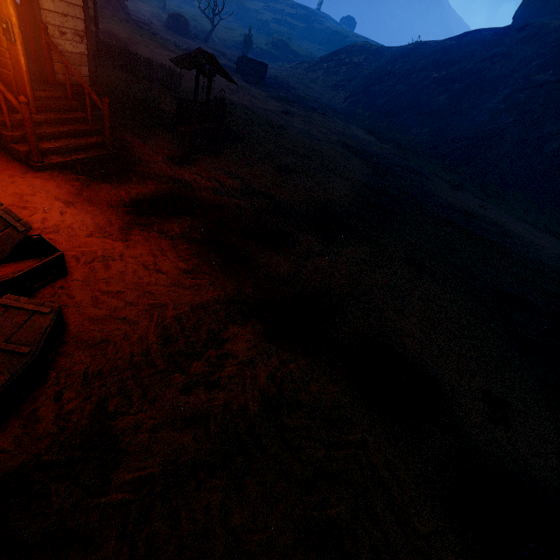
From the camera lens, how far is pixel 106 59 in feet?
44.8

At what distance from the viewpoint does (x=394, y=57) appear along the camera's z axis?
39.2 meters

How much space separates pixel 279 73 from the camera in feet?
129

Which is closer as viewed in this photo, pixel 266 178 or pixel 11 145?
pixel 11 145

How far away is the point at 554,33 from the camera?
92.4 feet

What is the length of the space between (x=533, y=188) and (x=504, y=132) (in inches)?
238

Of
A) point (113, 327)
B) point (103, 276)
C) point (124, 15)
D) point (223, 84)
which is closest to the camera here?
point (113, 327)

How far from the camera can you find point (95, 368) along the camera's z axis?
279cm

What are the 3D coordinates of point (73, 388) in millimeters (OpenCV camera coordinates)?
(-1904, 994, 2576)

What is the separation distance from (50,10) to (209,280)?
6593 millimetres

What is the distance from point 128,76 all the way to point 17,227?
13416mm

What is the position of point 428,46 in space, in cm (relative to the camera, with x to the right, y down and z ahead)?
(1966, -3092, 3712)

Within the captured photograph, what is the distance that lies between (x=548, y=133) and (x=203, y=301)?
90.3 ft

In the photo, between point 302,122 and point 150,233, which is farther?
point 302,122

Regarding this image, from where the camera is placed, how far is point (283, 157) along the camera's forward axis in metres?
10.9

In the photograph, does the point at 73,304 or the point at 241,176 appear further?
the point at 241,176

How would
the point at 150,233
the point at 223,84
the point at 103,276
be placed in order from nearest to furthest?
the point at 103,276 < the point at 150,233 < the point at 223,84

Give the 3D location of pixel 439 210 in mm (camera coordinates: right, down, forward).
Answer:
(6581, -2867, 11539)

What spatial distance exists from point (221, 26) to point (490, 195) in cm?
6743

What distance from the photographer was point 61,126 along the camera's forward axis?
229 inches

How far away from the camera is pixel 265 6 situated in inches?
2746

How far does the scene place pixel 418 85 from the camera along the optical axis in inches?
1281

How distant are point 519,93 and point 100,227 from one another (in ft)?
111
